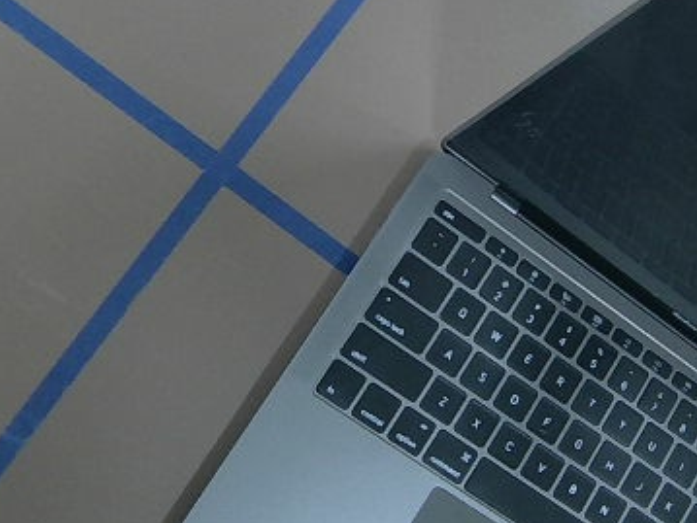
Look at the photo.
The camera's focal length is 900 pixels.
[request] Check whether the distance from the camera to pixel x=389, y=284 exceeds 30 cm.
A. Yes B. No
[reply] A.
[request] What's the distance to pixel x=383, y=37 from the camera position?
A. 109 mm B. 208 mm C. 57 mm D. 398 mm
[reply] D.
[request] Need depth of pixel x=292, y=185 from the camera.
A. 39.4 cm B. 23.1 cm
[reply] A.
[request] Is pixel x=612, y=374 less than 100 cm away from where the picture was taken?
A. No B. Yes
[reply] B.
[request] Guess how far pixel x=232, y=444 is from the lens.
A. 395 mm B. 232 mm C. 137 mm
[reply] A.
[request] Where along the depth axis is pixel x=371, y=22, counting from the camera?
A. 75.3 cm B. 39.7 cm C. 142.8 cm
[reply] B.
